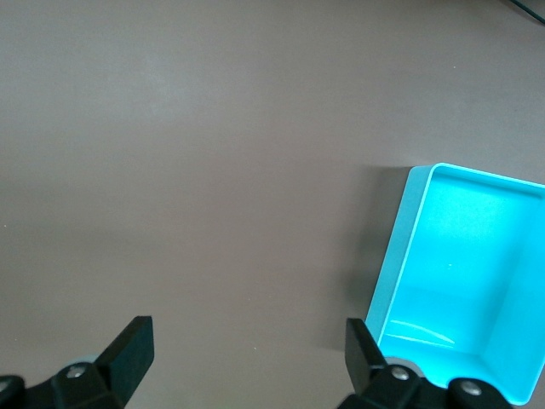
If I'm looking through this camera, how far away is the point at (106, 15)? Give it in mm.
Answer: About 512 millimetres from the camera.
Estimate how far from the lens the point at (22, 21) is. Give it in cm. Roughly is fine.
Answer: That's 52 centimetres.
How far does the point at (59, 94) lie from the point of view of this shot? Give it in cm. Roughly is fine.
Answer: I'd estimate 54 centimetres.
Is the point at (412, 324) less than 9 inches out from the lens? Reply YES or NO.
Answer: NO
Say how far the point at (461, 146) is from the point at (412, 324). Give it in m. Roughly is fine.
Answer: Close to 0.31 metres.
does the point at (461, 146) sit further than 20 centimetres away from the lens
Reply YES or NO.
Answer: YES
